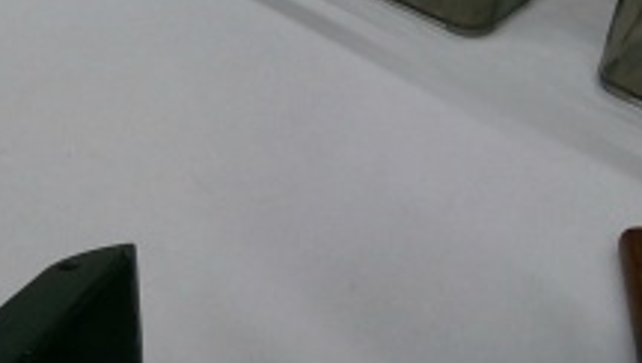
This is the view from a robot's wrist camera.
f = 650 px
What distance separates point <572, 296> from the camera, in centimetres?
The depth is 15 cm.
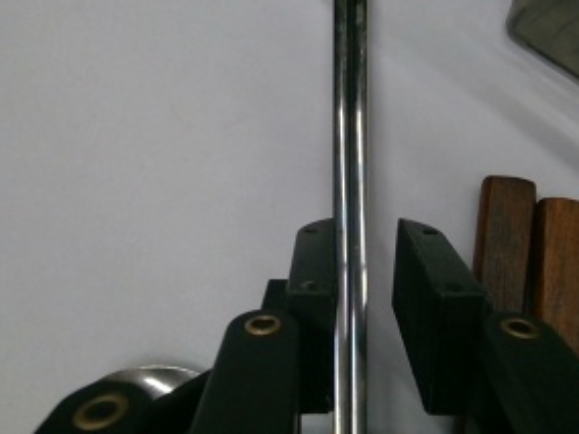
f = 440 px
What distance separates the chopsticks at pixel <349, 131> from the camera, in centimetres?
The depth is 15 cm.
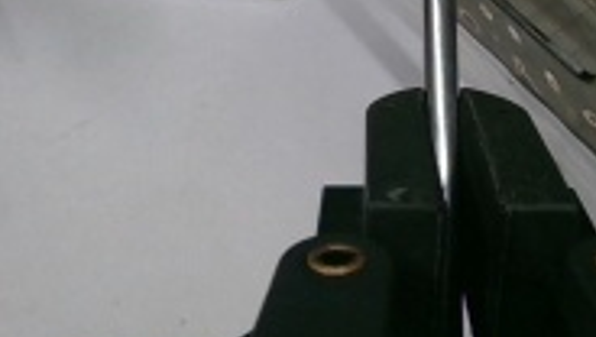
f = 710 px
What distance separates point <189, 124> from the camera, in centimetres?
The depth is 24 cm.
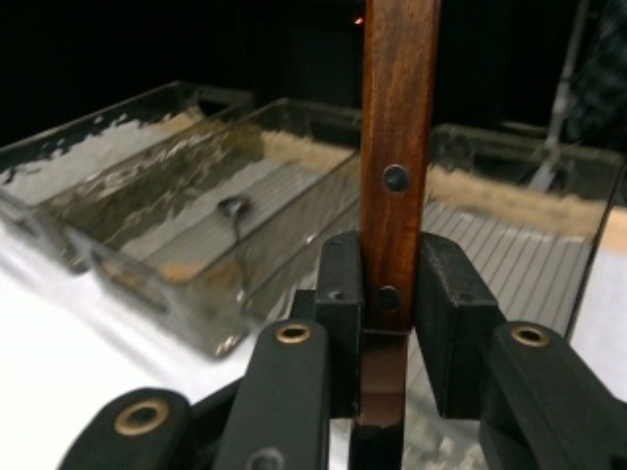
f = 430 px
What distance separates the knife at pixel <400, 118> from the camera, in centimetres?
The depth is 8 cm.
